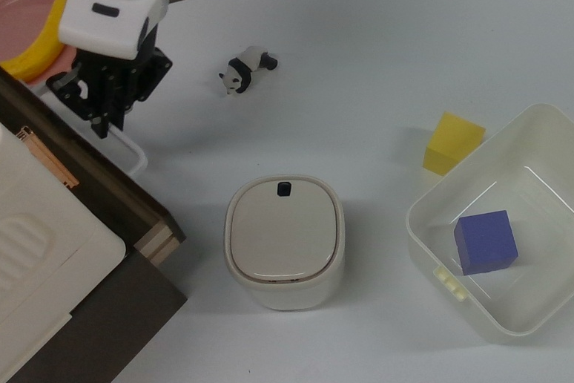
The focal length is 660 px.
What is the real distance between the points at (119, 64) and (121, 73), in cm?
4.8
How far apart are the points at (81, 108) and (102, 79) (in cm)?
4.0
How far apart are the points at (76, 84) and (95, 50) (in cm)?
11.8
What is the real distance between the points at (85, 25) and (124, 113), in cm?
19.8
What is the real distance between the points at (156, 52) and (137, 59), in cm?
7.7
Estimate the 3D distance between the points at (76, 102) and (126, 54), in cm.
13.8
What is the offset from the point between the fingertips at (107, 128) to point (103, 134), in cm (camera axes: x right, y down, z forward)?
0.1, 0.7, -1.5
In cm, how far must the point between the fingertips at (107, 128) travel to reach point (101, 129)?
1.9
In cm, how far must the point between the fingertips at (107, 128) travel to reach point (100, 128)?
2.1
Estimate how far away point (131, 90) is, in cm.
70.9
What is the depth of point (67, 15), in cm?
55.6
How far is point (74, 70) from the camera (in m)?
0.657
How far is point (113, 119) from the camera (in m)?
0.753
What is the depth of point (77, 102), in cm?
67.0
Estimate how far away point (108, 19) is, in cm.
56.7
